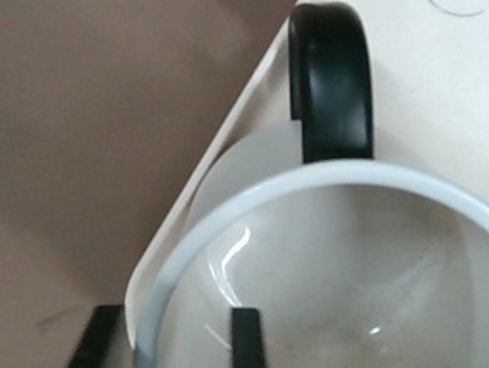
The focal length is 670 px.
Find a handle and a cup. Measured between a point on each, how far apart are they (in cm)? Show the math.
Handle: pixel (326, 42), depth ≈ 13.9 cm
Cup: pixel (392, 286), depth ≈ 22.6 cm
Difference in the image plane ≈ 8.2 cm
Depth difference = 22.6 - 13.9 = 8.7 cm
Straight-line distance = sqrt(difference in the image plane^2 + depth difference^2) = sqrt(8.2^2 + 8.7^2) = 12.0 cm
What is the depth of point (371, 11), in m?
0.211
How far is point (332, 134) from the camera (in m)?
0.139
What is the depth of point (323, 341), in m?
0.228
